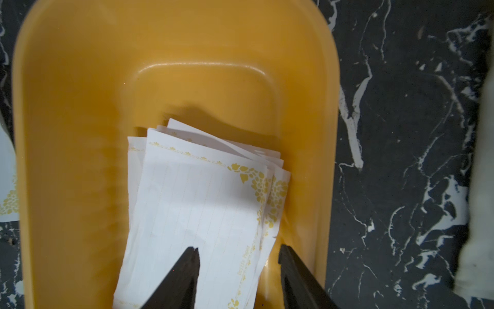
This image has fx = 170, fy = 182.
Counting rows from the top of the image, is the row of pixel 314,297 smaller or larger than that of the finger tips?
larger

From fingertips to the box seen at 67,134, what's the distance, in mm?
126 mm

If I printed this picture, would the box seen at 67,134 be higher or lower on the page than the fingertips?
higher

